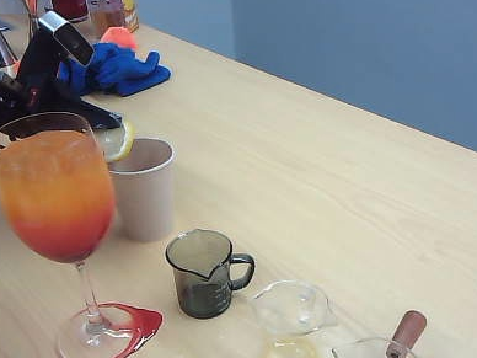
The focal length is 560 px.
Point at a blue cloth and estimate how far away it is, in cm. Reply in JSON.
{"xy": [113, 71], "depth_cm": 88.6}
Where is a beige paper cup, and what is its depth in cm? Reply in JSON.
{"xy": [140, 176], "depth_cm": 54.8}
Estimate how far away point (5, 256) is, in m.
0.591
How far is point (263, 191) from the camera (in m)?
0.679
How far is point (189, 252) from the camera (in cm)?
50.6
